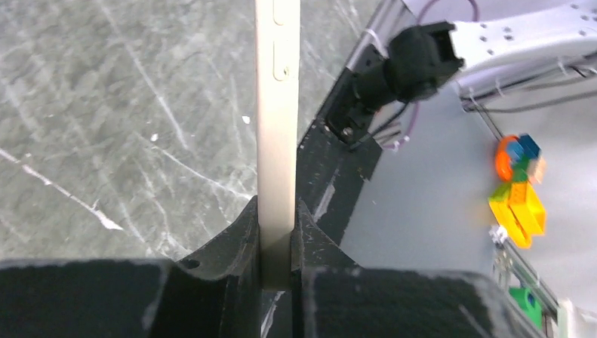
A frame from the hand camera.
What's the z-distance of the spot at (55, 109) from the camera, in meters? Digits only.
0.266
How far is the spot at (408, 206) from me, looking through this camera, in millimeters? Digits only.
532
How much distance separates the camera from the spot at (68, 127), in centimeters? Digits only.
26.9
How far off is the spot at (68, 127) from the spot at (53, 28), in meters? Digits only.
0.089
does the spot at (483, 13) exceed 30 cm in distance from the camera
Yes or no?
Yes.
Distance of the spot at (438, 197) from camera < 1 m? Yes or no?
Yes.
